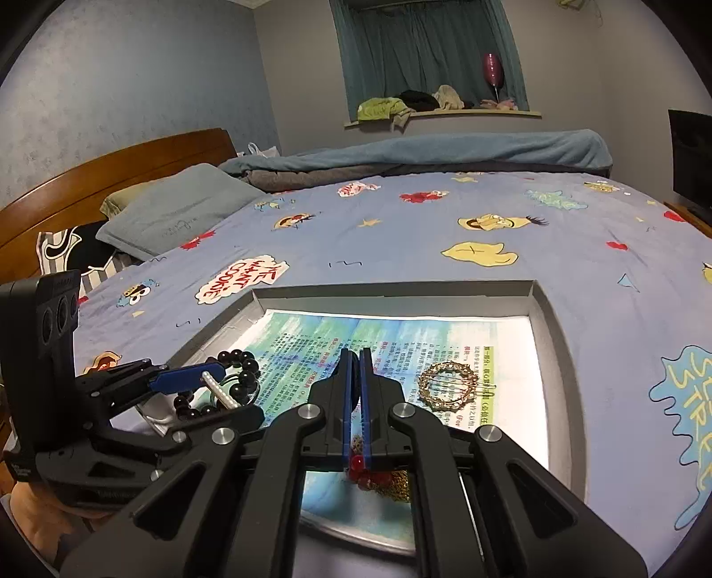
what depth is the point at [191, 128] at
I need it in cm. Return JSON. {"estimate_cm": 130.5}
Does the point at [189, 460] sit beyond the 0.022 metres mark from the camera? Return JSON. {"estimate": true}
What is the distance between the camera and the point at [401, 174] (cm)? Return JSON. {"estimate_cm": 102.3}
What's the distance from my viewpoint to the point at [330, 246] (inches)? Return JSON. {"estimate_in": 18.4}
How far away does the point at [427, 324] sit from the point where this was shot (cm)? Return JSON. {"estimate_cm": 22.5}
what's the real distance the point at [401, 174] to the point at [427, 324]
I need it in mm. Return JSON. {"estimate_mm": 951}
